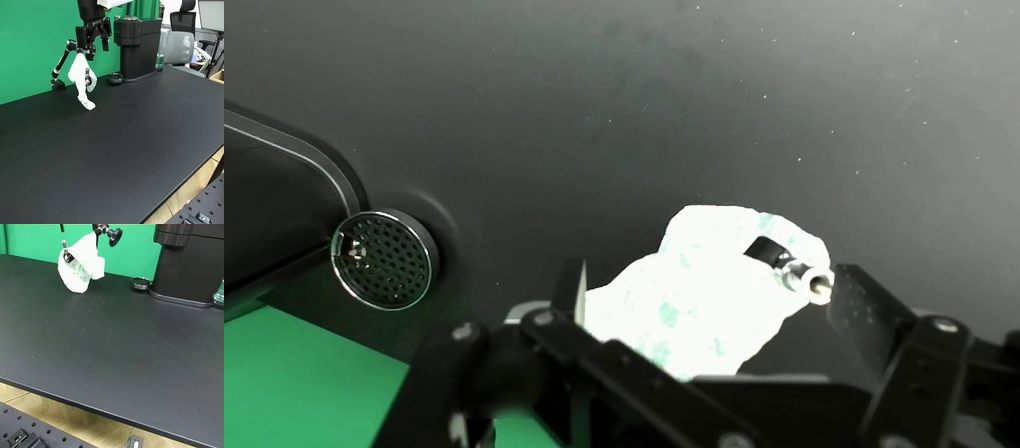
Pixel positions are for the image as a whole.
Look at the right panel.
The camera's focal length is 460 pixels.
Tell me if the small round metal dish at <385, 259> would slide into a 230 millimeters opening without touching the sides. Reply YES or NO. YES
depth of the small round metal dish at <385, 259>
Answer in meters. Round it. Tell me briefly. The distance from the camera to the small round metal dish at <385, 259> is 0.39 meters.
